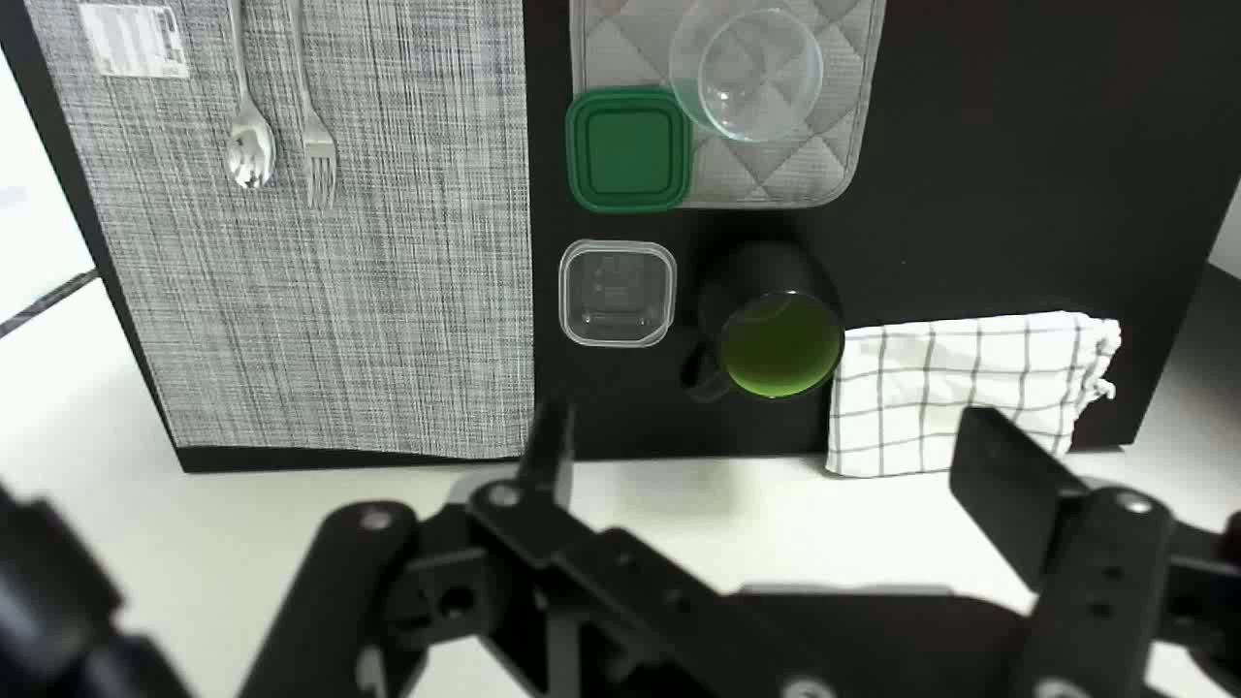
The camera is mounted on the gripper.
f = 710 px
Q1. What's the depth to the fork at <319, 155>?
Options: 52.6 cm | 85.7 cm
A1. 52.6 cm

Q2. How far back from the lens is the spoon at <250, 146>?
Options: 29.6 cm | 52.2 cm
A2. 52.2 cm

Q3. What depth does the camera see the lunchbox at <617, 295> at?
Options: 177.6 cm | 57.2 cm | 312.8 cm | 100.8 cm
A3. 57.2 cm

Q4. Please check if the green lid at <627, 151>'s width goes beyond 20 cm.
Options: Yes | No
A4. No

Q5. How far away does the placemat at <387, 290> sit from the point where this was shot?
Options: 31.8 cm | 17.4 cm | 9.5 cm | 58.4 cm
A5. 58.4 cm

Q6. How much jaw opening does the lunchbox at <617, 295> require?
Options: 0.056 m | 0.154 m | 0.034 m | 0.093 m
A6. 0.093 m

